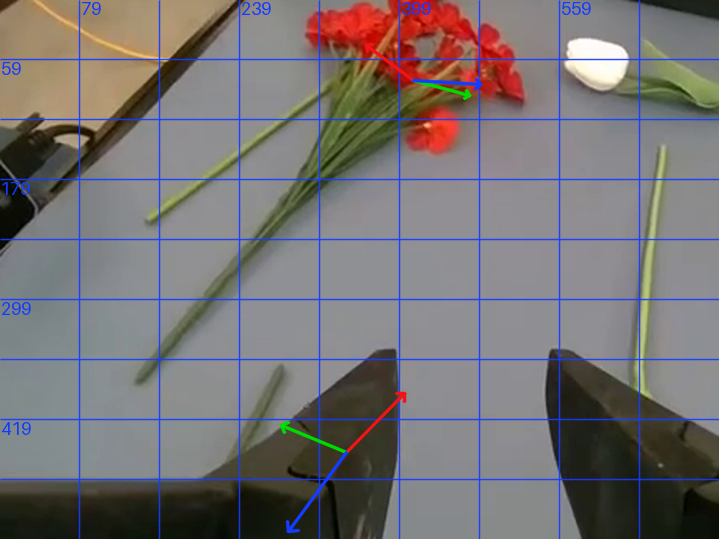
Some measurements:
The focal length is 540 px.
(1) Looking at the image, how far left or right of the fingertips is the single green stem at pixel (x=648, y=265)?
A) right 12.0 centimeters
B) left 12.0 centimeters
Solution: A
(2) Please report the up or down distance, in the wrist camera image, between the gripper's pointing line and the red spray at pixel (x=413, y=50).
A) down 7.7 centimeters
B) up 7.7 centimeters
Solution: B
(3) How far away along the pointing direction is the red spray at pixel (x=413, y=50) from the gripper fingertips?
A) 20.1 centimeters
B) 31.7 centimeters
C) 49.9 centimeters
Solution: B
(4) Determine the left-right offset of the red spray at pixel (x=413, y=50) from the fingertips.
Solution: left 1.8 centimeters
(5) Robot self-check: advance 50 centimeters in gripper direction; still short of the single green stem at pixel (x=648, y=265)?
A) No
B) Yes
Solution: A
